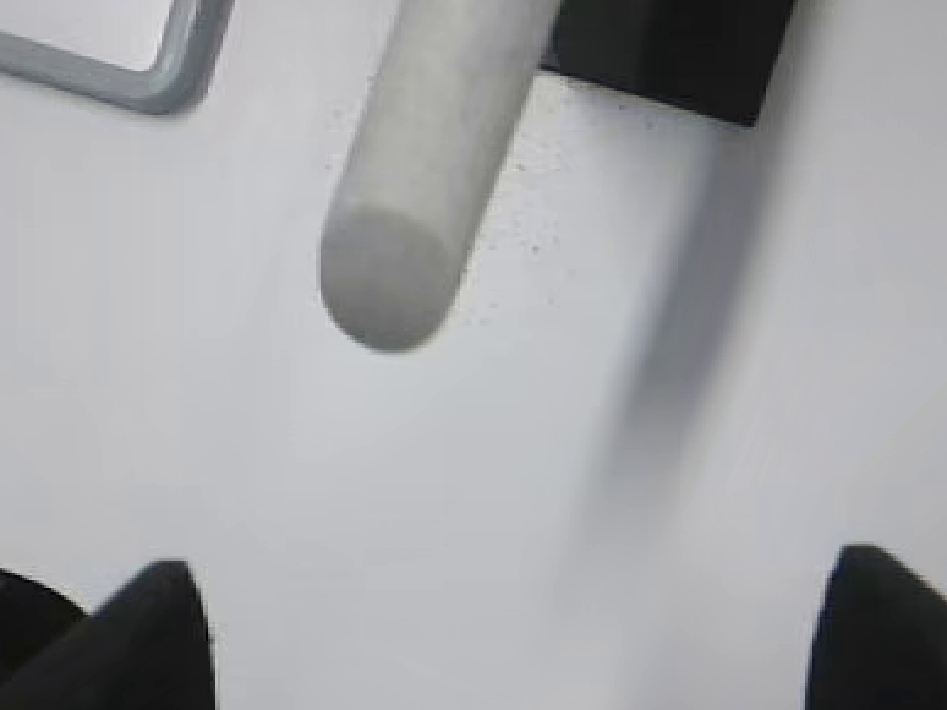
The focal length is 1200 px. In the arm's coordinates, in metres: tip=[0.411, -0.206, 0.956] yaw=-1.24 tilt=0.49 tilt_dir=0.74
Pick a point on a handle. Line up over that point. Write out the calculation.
Handle: pixel (480, 6)
Spot straight below the gripper: (648, 519)
Error right in the picture ≈ -0.007 m
Error up in the picture ≈ 0.074 m
Picture right, in the arm's axes = (cos(yaw), sin(yaw)) = (cos(-1.24), sin(-1.24)) = (0.325, -0.946)
Picture up, in the arm's axes = (-sin(yaw), cos(yaw)) = (0.946, 0.325)
Move = error right * picture right + error up * picture up = -0.007 * (0.325, -0.946) + 0.074 * (0.946, 0.325) = (0.068, 0.031) m
Target = tip + move = (0.411, -0.206) + (0.068, 0.031) = (0.479, -0.175) m
Distance to move = sqrt(0.068^2 + 0.031^2) = 0.075 m
Already lined up (within 0.02 m)? 0.075 >= 0.02, so no
